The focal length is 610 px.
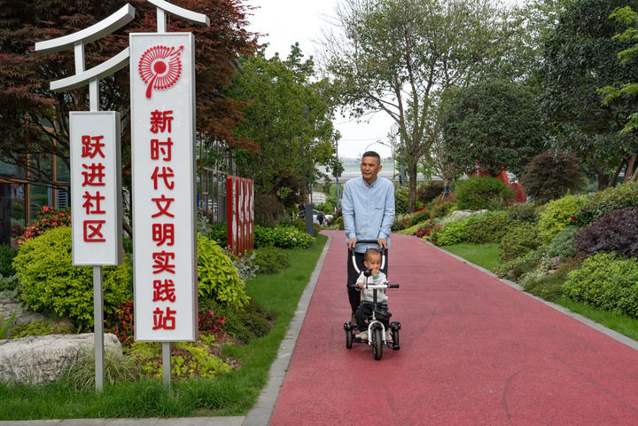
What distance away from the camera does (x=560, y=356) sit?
20.3 ft

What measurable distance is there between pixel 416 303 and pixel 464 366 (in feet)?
12.0

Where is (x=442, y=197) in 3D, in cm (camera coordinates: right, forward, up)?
(713, 3497, 89)

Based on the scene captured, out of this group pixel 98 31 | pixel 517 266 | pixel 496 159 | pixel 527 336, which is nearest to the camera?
pixel 98 31

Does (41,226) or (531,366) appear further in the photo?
(41,226)

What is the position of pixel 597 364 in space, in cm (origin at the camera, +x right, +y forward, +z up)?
(270, 588, -147)

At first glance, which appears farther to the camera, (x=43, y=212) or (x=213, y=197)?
(x=213, y=197)

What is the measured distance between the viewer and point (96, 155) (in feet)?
16.3

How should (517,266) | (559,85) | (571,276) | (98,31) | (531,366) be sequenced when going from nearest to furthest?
1. (98,31)
2. (531,366)
3. (571,276)
4. (517,266)
5. (559,85)

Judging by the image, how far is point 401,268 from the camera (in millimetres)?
14328

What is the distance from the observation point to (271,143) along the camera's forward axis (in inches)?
784

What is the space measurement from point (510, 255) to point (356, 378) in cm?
940

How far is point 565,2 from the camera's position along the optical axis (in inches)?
816

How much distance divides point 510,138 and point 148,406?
26.6 m

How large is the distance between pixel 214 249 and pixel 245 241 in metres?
6.46

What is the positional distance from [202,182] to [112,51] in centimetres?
1376

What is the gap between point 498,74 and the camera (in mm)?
31266

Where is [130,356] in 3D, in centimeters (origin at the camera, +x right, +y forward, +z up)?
(-170, 546, -129)

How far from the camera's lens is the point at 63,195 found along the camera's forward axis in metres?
11.6

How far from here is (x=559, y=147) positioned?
21.0 metres

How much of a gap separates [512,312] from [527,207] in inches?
454

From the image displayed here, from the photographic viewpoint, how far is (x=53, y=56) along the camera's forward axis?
7.73 m
